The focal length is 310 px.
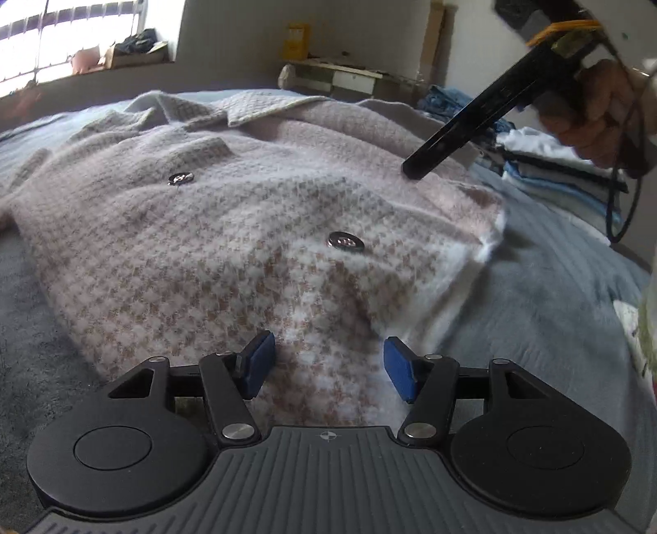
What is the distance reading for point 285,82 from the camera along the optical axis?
123.5 centimetres

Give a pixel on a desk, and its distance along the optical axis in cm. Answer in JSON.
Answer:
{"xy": [341, 75], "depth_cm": 149.6}

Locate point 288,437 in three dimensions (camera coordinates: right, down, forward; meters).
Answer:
(-0.009, 0.037, 0.061)

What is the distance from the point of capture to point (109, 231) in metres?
0.194

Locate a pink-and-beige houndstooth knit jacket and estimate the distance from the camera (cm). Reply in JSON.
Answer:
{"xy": [246, 230], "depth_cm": 21.5}

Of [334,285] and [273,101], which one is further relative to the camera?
[273,101]

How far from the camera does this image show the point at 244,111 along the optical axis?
17.12 inches

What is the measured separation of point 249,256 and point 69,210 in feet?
0.602

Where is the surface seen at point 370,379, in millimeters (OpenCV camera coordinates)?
(21, 55, 149)

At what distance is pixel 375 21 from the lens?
1555 mm

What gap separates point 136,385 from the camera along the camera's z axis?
7.8 centimetres

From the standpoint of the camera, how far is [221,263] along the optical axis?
188 mm

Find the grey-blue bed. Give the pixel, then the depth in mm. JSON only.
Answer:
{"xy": [554, 295], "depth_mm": 246}

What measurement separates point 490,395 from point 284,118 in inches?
17.76

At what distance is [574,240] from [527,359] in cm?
38.8

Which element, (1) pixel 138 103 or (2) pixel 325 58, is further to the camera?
(2) pixel 325 58

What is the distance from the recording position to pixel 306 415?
12.6 cm

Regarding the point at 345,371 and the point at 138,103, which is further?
the point at 138,103

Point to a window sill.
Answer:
[96, 70]

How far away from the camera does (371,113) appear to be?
0.378 m

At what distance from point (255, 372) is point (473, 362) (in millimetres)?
132
